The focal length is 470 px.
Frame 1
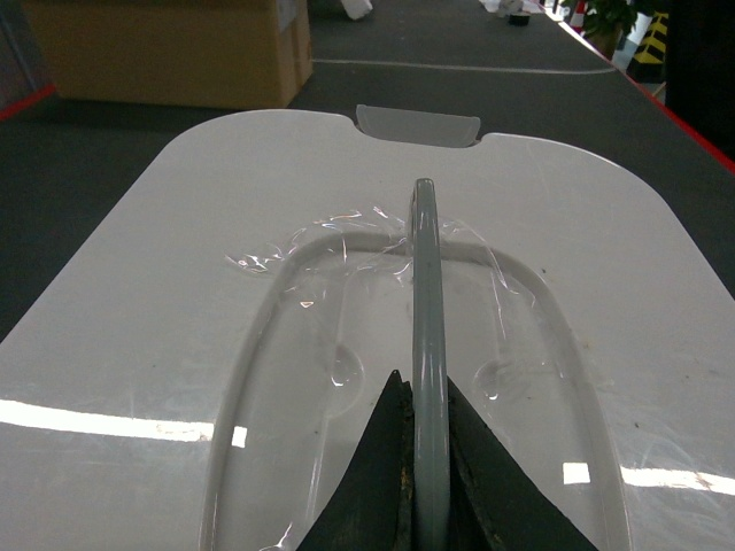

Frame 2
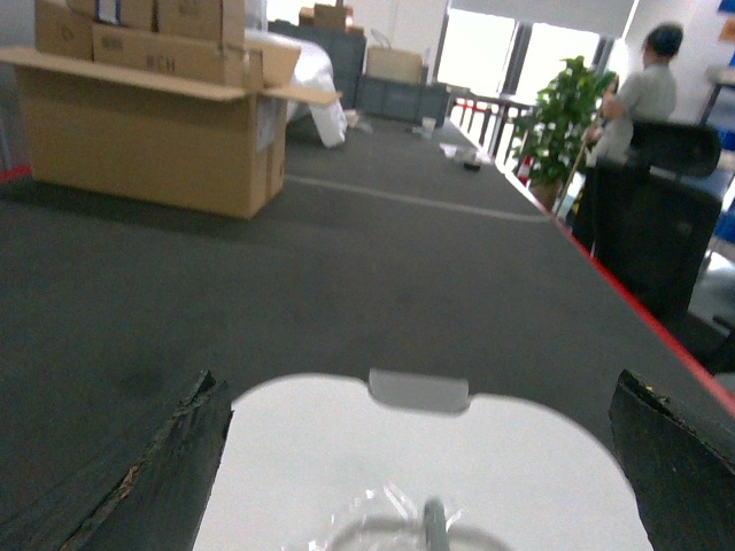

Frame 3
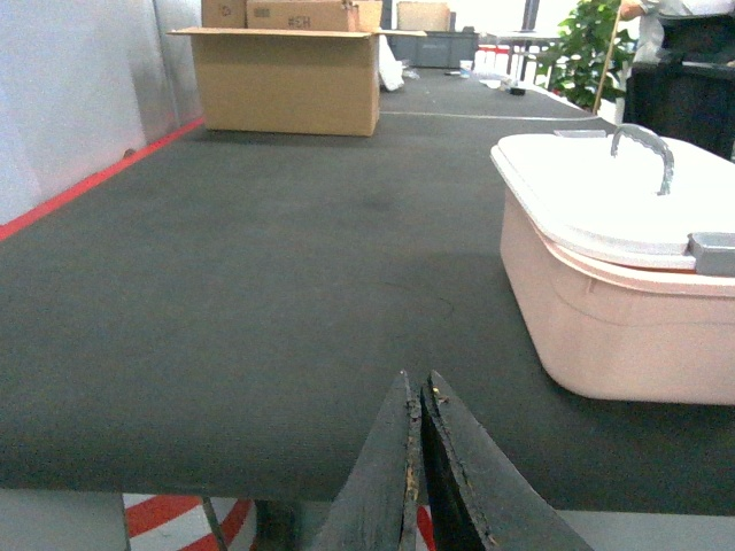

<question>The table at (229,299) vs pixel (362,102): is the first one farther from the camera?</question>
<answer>Nope.</answer>
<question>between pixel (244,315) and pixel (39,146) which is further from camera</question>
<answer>Pixel (39,146).</answer>
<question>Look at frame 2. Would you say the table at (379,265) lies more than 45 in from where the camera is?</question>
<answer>Nope.</answer>
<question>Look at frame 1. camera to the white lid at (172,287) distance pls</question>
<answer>Approximately 5.8 in.</answer>
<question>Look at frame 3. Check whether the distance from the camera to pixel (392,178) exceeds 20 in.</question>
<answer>Yep.</answer>
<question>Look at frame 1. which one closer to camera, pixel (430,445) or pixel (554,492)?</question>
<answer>Pixel (430,445).</answer>
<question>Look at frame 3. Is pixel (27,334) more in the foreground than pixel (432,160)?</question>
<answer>Yep.</answer>
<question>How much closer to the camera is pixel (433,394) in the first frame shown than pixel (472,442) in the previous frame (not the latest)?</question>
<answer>7.2 in.</answer>
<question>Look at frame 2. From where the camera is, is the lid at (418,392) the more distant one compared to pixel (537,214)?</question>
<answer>Nope.</answer>
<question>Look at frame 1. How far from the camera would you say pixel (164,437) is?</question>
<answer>Approximately 4.4 in.</answer>
